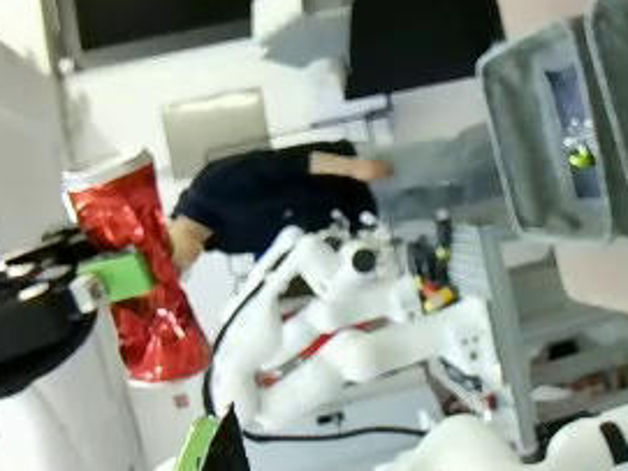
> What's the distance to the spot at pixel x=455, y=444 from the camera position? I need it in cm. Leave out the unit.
90.2
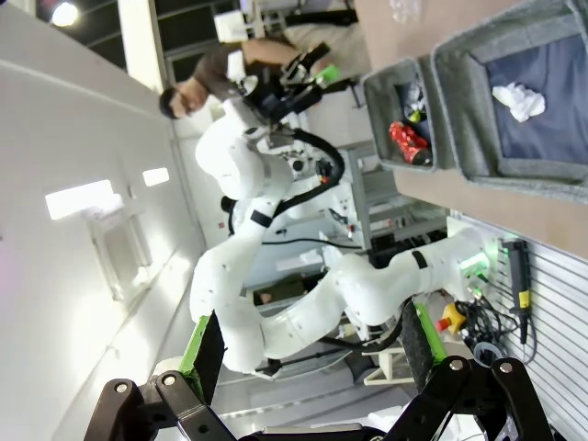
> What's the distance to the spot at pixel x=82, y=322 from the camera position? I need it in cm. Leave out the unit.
179.4
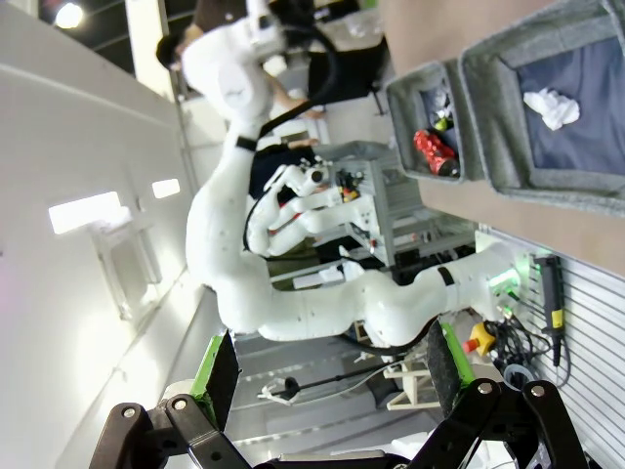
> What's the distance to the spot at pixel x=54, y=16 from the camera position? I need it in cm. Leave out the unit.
362.9
